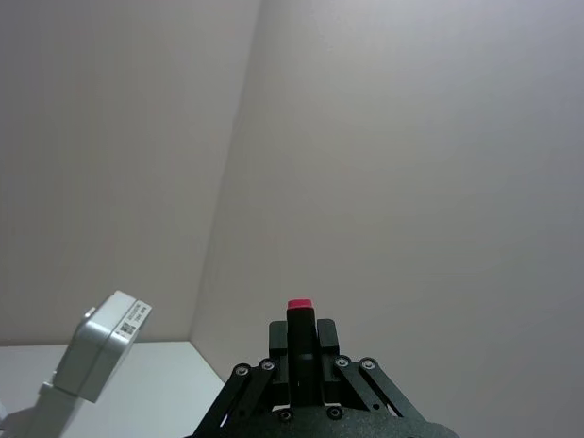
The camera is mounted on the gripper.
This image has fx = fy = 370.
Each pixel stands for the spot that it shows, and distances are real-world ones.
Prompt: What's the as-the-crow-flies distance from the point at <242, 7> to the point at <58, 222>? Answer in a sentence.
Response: They're about 605 millimeters apart.

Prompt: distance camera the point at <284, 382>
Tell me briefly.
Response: Estimated at 130 millimeters.

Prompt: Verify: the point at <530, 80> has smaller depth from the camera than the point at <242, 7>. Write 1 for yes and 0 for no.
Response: 1

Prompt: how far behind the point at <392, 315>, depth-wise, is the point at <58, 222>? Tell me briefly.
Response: 256 millimeters behind.

